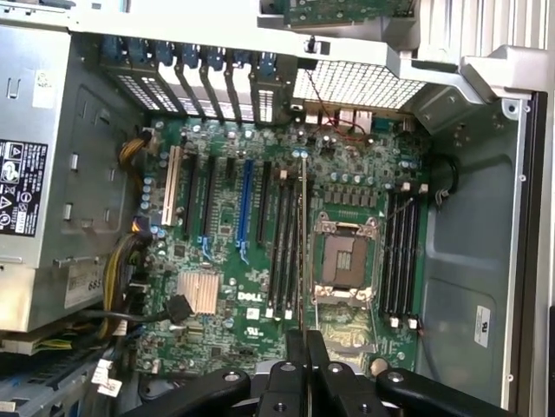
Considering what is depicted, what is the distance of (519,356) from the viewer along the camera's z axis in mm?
232

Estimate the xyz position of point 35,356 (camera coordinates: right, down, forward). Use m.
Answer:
(-0.230, 0.138, 0.323)

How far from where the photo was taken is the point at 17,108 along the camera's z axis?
23.2cm

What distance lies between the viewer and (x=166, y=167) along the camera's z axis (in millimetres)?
376

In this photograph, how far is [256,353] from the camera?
375mm

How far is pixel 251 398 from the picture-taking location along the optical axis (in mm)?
93

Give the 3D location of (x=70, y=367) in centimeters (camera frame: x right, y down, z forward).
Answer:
(-19.0, 14.2, 31.1)

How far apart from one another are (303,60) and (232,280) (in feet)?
0.771

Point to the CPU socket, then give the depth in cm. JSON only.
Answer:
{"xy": [344, 261], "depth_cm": 38.2}

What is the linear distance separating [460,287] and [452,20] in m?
0.331

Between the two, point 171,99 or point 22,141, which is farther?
point 171,99

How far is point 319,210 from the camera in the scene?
38.5 cm

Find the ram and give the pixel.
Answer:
[303, 243]

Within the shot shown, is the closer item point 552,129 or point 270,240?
point 552,129

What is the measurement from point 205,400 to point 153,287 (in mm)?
316

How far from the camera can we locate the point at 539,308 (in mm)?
232

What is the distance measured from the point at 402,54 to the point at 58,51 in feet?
1.205

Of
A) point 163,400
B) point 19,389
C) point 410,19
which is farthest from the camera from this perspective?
point 410,19

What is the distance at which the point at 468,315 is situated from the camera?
0.969ft
